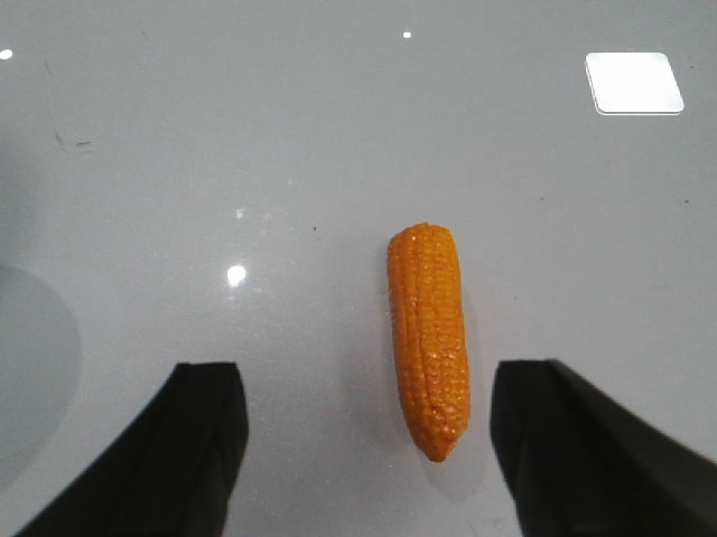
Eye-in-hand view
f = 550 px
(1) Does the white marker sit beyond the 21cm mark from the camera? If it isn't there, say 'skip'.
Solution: skip
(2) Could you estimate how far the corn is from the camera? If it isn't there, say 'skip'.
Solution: Roughly 29.6cm
